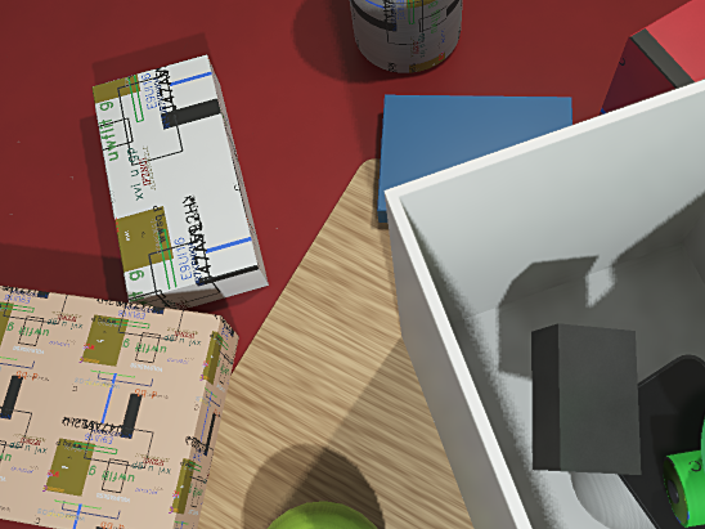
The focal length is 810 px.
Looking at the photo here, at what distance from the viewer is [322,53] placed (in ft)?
2.019

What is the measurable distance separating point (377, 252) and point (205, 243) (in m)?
0.117

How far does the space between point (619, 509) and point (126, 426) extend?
280mm

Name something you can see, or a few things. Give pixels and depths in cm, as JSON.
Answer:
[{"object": "box", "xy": [54, 412], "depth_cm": 48.0}, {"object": "block", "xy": [584, 400], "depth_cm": 39.3}]

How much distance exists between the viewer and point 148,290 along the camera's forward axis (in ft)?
1.695

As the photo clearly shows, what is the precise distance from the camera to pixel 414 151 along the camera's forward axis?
0.553 metres

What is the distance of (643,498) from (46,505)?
1.075 ft

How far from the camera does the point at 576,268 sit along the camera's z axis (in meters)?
0.507

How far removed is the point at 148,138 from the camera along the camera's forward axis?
556mm

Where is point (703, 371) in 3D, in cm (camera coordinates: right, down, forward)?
(18.0, 5.5, 41.3)

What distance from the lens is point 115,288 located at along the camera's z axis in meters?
0.562

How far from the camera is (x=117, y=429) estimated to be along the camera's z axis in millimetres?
473

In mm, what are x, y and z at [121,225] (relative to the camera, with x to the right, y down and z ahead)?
(-153, -26, 534)

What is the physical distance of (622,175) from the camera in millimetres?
385
